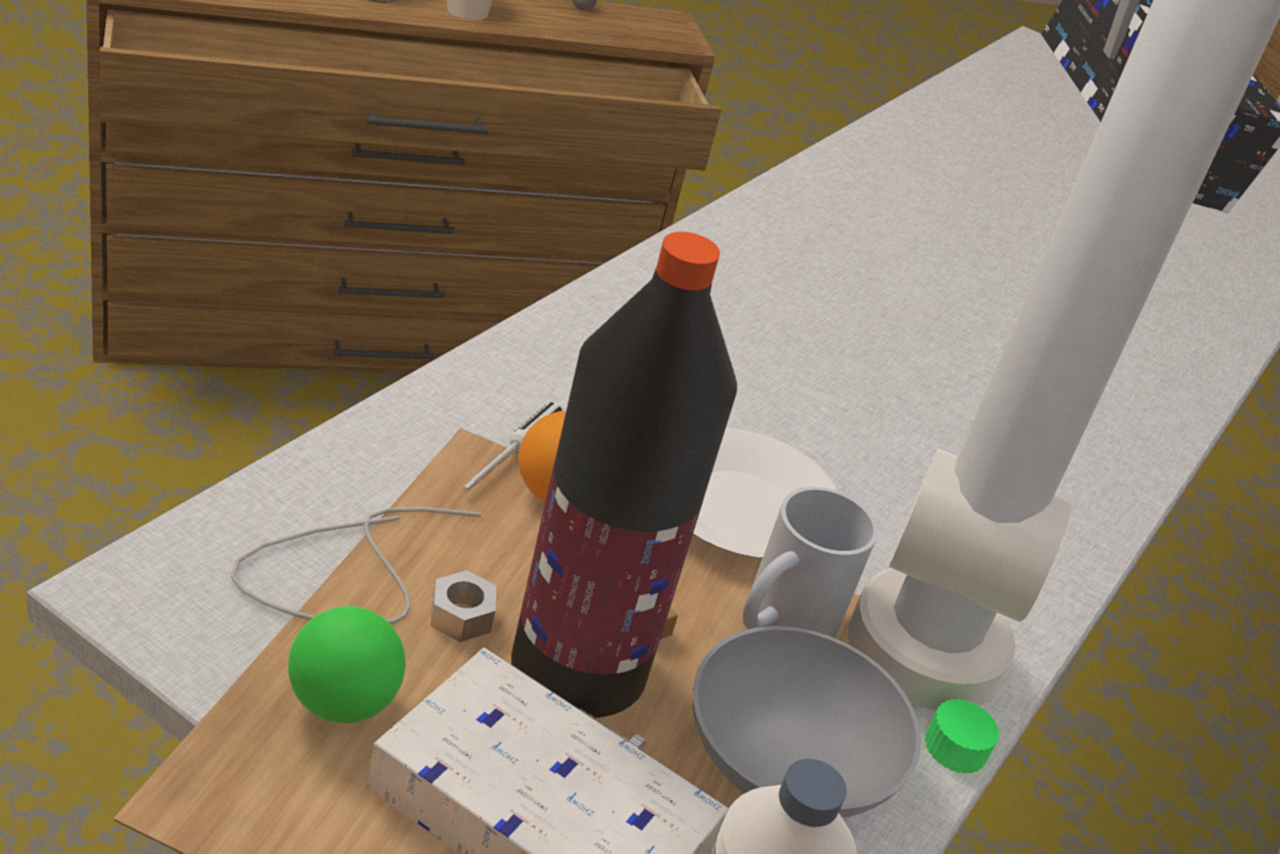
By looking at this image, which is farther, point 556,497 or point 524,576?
point 524,576

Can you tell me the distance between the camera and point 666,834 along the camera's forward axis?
0.795m

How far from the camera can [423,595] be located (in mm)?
952

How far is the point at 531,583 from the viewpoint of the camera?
2.871 ft

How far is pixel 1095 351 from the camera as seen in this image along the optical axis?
0.848 m

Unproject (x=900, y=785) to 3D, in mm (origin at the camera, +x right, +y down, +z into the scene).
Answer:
(151, 207, 853)

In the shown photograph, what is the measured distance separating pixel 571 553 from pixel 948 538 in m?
0.240

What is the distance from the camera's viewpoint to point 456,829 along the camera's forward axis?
2.609 ft

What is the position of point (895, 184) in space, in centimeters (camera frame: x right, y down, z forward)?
(27.3, -25.9, 157.9)

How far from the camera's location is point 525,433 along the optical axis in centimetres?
108.0

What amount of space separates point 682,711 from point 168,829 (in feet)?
1.022

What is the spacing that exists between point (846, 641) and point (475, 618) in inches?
10.13

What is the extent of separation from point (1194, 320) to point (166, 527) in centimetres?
102.2

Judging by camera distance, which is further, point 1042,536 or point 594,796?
point 1042,536

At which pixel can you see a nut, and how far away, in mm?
(459, 617), 915 mm

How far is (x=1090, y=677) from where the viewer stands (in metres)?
2.255

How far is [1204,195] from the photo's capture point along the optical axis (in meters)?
0.994

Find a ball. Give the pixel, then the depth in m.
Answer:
(346, 664), 0.817 m

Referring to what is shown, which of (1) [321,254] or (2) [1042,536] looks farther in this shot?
(1) [321,254]
